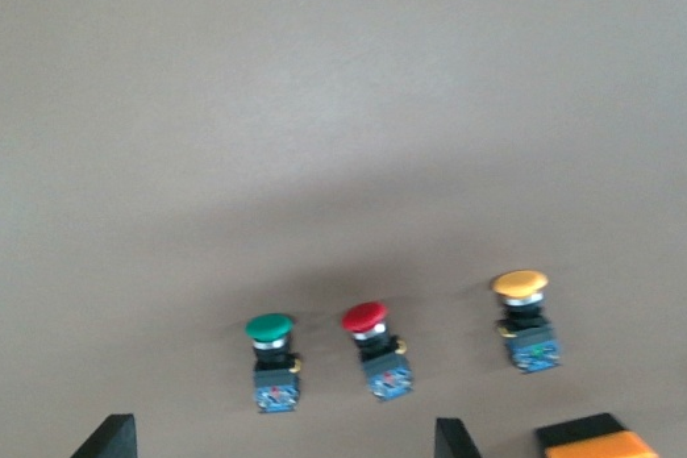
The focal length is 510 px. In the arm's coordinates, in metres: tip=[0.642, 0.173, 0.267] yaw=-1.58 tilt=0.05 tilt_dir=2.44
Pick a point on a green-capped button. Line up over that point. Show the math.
Green-capped button: at (266, 328)
Going straight down, the gripper lands at: (319, 265)
Gap right in the image ≈ -0.044 m
Gap up in the image ≈ -0.049 m
Image right, in the arm's axes = (cos(yaw), sin(yaw)) = (cos(-1.58), sin(-1.58)) = (-0.009, -1.000)
Image up, in the arm's axes = (-sin(yaw), cos(yaw)) = (1.000, -0.009)
Move = gap right × image right + gap up × image up = -0.044 × (-0.009, -1.000) + (-0.049) × (1.000, -0.009) = (-0.049, 0.044) m
New position = tip + move = (0.642, 0.173) + (-0.049, 0.044) = (0.593, 0.217) m
Length of the move = √((-0.049)² + 0.044²) = 0.066 m
Lined up before moving (within 0.02 m)? 0.066 ≥ 0.02, so no
